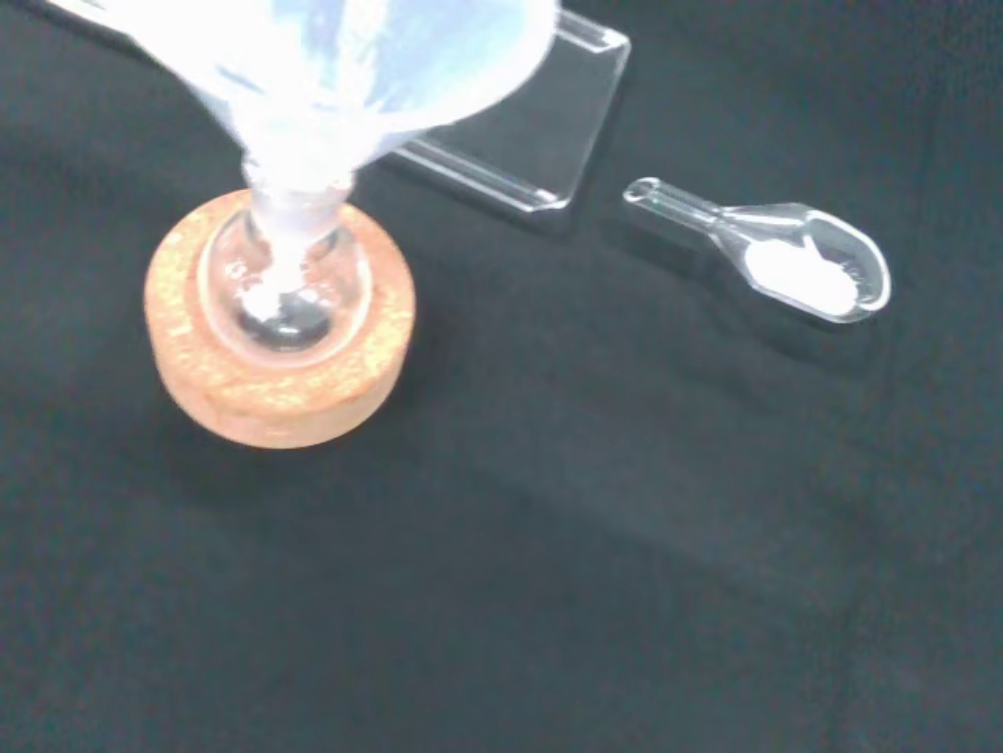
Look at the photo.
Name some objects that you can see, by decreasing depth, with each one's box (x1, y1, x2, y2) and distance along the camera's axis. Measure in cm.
1. glass weighing funnel: [624, 177, 892, 323]; 37.3 cm
2. white powder: [744, 240, 859, 317]; 37.3 cm
3. clear plastic tray: [30, 0, 632, 215]; 37.2 cm
4. white powder: [238, 284, 281, 322]; 27.6 cm

